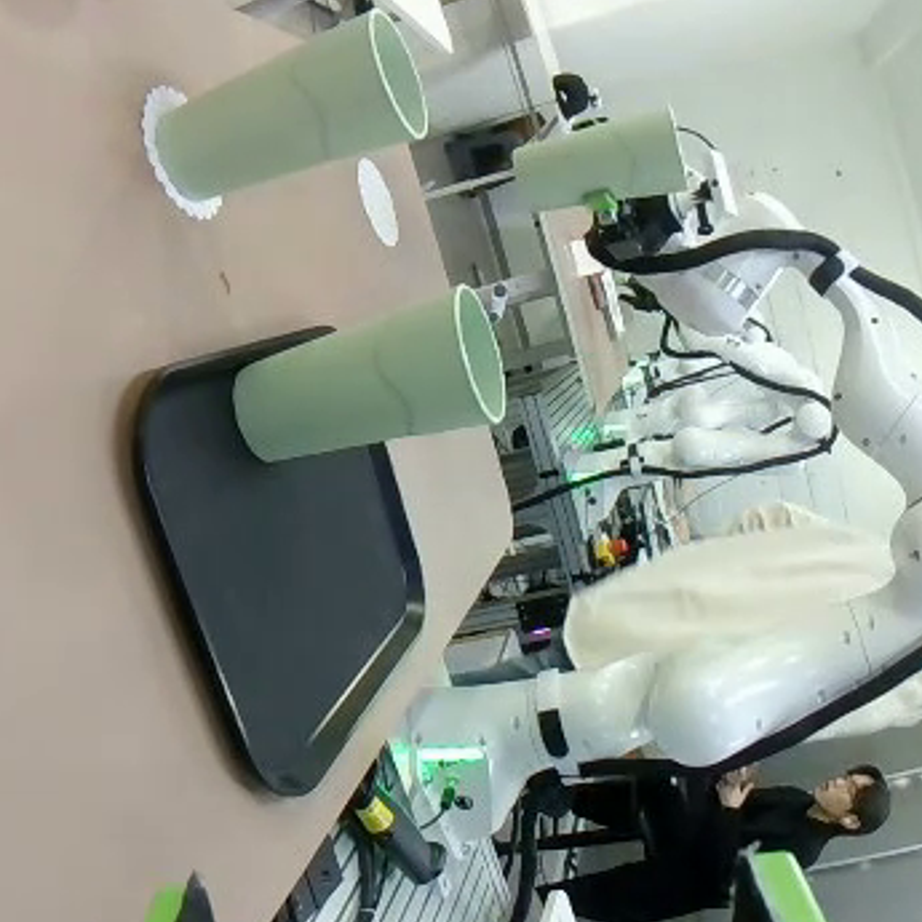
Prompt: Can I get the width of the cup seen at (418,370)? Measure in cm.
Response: Approx. 7.0 cm.

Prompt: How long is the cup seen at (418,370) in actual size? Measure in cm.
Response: Approx. 17.3 cm.

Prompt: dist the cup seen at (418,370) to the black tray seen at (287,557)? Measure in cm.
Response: Approx. 16.2 cm.

